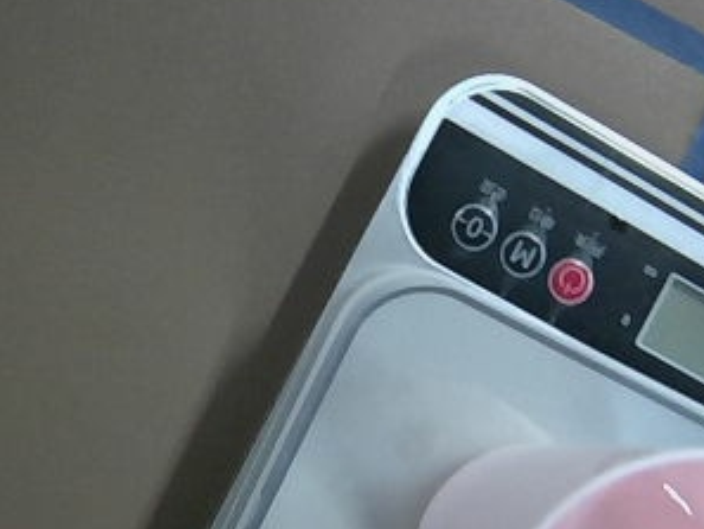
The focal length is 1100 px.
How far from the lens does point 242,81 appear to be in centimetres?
29.2

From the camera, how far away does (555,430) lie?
277 mm

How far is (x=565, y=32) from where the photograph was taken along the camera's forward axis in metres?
0.309

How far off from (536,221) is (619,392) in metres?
0.048

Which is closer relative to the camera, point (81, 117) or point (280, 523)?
point (280, 523)

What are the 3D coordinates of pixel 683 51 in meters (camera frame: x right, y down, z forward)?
(0.092, -0.059, 0.315)

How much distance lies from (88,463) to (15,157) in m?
0.081

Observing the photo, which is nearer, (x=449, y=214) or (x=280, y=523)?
(x=280, y=523)

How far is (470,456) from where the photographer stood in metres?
0.273

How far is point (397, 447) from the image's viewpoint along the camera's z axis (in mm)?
269

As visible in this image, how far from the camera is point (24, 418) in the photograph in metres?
0.281

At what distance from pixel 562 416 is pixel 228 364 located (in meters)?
0.087

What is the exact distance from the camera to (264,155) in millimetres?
293

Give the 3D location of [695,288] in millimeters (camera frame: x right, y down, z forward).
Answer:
(91, 7, 296)

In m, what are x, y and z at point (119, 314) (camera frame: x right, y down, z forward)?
(-0.061, 0.013, 0.285)

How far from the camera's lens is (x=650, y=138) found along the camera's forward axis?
0.313 metres

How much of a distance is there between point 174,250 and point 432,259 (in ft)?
0.221

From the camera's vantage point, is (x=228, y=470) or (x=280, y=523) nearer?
(x=280, y=523)

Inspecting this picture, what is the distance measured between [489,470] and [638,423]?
1.98 inches

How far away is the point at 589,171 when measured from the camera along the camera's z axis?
29.2cm

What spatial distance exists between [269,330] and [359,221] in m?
0.038
